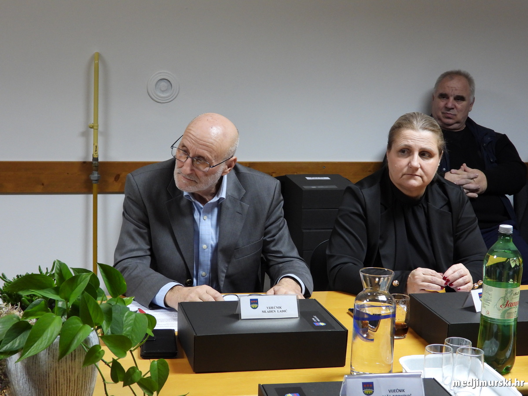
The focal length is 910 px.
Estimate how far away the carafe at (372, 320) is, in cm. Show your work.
Edges: (376, 267), (370, 374)
Real size ≈ 23.4 cm
Size in pixels = sqrt((376 - 370)^2 + (374 - 267)^2) = 107 px
Depth = focal length * real size / size in pixels = 910 * 23.4 / 107 = 199.0 cm
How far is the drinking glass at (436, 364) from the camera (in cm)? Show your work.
Edges: (448, 345), (446, 389)
Real size ≈ 8.8 cm
Size in pixels = sqrt((448 - 446)^2 + (389 - 345)^2) = 44 px
Depth = focal length * real size / size in pixels = 910 * 8.8 / 44 = 182.0 cm
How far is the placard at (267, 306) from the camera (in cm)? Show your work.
Edges: (237, 307), (297, 305)
Real size ≈ 13.9 cm
Size in pixels = sqrt((297 - 237)^2 + (307 - 305)^2) = 60 px
Depth = focal length * real size / size in pixels = 910 * 13.9 / 60 = 210.8 cm
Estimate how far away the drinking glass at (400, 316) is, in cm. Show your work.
Edges: (400, 293), (400, 338)
Real size ≈ 11.2 cm
Size in pixels = 338 - 293 = 45 px
Depth = focal length * real size / size in pixels = 910 * 11.2 / 45 = 226.5 cm
